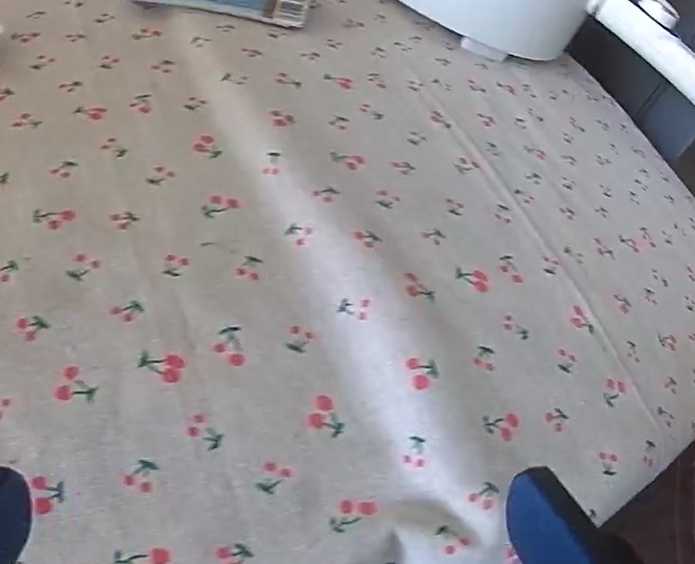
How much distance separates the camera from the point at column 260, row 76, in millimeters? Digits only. 310
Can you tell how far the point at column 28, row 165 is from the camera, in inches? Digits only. 9.3
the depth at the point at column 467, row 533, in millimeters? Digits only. 193
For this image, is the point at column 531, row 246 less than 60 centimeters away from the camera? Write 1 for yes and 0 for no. 1
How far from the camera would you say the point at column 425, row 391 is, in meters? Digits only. 0.221
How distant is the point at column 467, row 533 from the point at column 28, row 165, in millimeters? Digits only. 250
